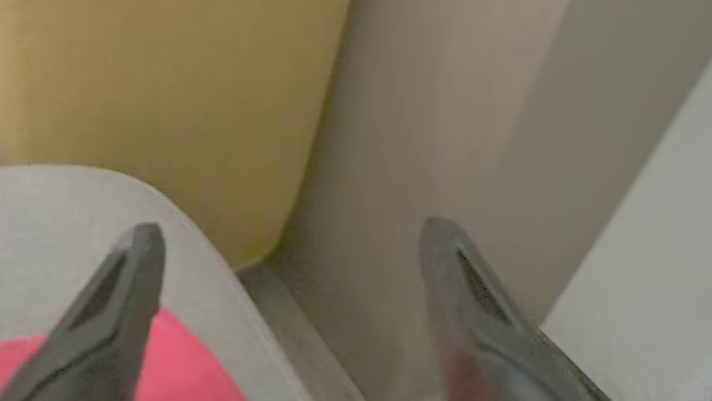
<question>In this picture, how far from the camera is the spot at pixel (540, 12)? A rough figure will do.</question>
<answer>41 cm</answer>
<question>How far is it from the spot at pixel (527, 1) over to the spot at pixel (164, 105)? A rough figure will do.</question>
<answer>27 cm</answer>
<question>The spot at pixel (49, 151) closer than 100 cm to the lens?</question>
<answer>yes</answer>
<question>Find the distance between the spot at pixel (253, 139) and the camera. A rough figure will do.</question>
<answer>57 cm</answer>
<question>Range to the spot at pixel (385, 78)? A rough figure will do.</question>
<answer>53 cm</answer>
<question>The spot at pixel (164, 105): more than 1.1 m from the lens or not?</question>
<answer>no</answer>
